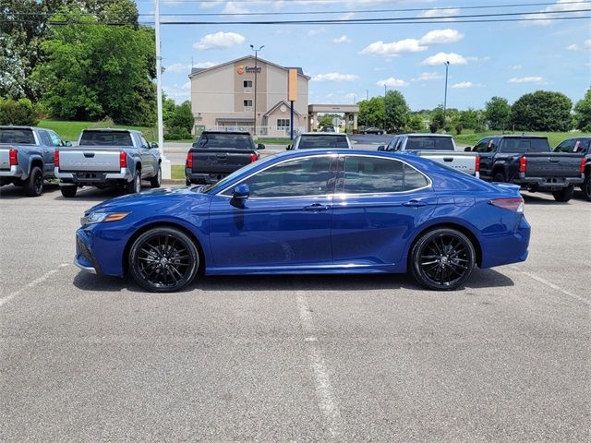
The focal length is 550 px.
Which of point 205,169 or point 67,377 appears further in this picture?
point 205,169

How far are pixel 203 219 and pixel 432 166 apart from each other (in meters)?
2.69

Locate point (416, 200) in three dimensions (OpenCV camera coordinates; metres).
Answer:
(1.35, -0.23, 6.07)

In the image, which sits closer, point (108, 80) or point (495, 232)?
point (495, 232)

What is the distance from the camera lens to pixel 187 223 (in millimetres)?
5836

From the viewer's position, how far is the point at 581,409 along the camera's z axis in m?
3.56

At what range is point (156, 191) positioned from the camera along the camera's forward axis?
650 centimetres

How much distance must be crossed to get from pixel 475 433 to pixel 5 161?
13065 mm

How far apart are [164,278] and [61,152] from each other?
8468mm

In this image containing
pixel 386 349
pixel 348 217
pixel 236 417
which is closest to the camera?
pixel 236 417

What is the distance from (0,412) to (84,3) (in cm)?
7986

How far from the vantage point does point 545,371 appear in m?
4.12

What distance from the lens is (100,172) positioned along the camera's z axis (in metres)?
13.1

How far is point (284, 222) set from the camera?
586 cm

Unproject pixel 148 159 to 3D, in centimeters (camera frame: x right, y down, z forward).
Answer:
(-418, -177, 1555)

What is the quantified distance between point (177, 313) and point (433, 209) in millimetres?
2957

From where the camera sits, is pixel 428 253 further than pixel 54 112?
No

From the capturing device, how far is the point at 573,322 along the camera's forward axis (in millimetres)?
5234

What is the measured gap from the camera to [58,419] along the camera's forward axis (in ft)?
11.0

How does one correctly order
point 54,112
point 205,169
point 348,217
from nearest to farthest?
point 348,217 < point 205,169 < point 54,112

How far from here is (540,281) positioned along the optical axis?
6.78 m

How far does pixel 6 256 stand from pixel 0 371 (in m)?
4.14

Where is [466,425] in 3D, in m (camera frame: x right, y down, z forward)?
(1.05, 1.25, 3.34)
